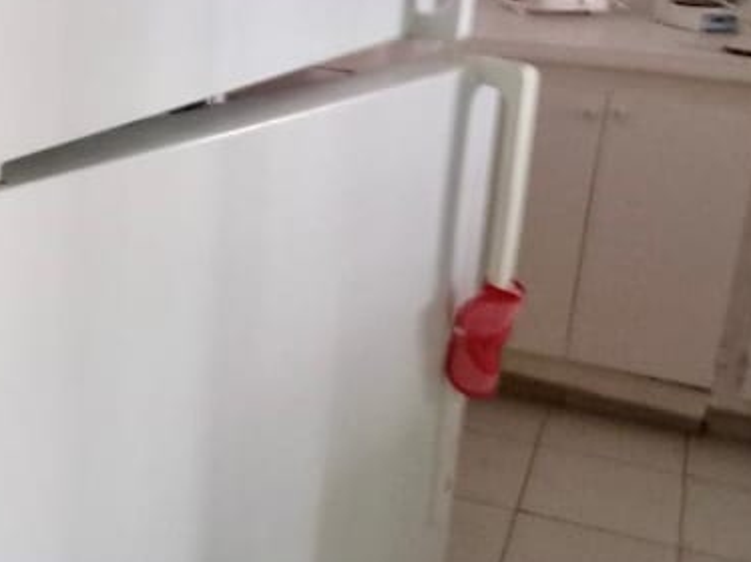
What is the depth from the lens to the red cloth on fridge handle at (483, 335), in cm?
125.3
